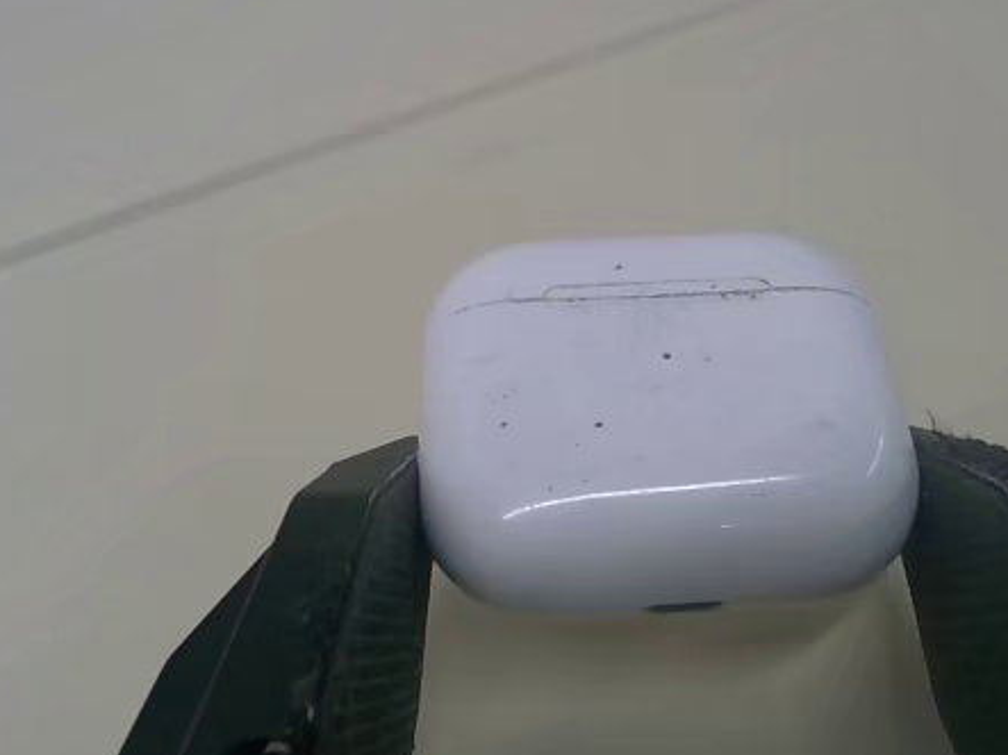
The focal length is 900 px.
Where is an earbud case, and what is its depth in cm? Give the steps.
Position in the image: (665, 442)
Opposite edges: (420, 438), (899, 408)
Size in the image = √((899 - 420)² + (438 - 408)²) = 480 px
Real size ≈ 4.7 cm
Distance = focal length × real size / size in the image = 900 × 4.7 / 480 = 8.8 cm
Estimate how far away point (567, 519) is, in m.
0.080
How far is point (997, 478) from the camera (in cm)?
7.7
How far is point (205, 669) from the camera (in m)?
0.063
